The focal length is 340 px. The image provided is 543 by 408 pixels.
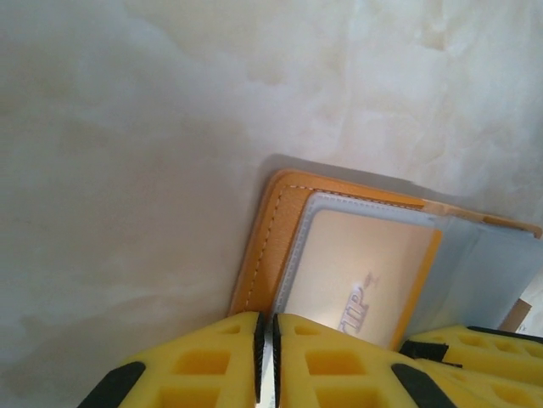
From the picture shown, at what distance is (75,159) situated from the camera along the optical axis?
0.06 meters

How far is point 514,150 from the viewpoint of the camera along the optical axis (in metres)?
0.14

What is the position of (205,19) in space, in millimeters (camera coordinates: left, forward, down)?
(12, 64, -36)

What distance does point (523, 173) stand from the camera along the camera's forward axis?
149 millimetres

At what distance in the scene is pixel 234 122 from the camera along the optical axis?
0.242 ft

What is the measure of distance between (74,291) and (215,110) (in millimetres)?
48

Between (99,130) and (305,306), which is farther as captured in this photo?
(305,306)

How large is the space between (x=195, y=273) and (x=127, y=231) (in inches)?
0.79

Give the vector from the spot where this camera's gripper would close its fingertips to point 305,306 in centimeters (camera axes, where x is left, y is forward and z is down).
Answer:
(-1.1, 0.5, -0.5)

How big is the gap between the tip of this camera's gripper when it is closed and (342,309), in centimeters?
2.7

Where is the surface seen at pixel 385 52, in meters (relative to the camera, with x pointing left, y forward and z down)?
(-0.032, 0.088, -0.041)

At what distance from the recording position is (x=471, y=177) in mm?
129

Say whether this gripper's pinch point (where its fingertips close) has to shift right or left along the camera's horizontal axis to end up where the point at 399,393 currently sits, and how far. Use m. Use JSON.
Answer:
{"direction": "right", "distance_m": 0.021}

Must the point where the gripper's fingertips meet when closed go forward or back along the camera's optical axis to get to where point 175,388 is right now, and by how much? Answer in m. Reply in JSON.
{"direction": "back", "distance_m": 0.036}

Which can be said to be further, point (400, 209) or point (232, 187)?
point (400, 209)

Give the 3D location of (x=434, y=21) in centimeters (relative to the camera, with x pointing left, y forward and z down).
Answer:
(-4.7, 9.2, -5.2)

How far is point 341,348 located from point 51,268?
2.42 inches

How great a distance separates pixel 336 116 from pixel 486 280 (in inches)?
4.44

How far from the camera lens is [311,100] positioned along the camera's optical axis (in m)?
0.08

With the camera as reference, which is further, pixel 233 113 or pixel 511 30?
pixel 511 30

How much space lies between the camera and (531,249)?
0.15m

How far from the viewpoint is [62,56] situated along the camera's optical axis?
0.181ft

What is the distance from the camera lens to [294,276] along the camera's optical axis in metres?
0.09

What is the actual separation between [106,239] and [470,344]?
0.14 m

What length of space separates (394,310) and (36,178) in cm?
11.4
